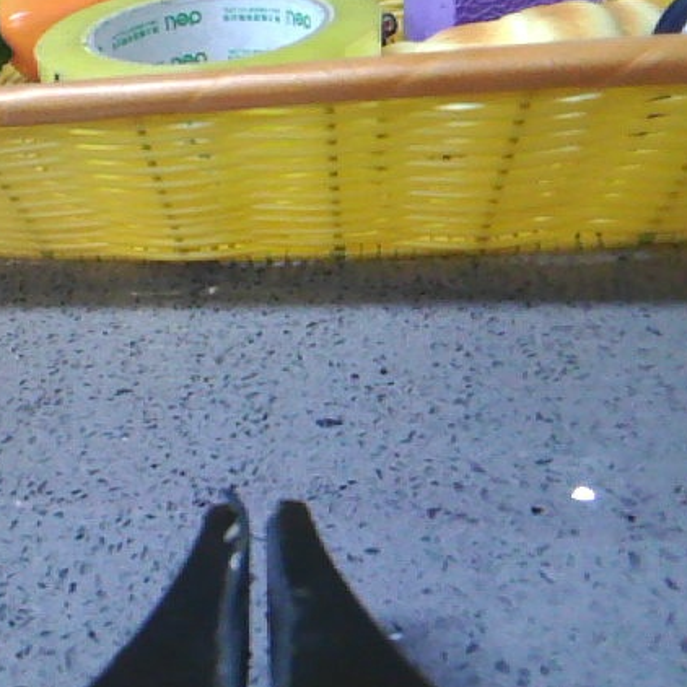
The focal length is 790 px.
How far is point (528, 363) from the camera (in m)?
0.20
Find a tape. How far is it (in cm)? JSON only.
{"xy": [207, 28], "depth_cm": 30.0}
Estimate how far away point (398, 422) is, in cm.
19.0
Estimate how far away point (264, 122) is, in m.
0.19
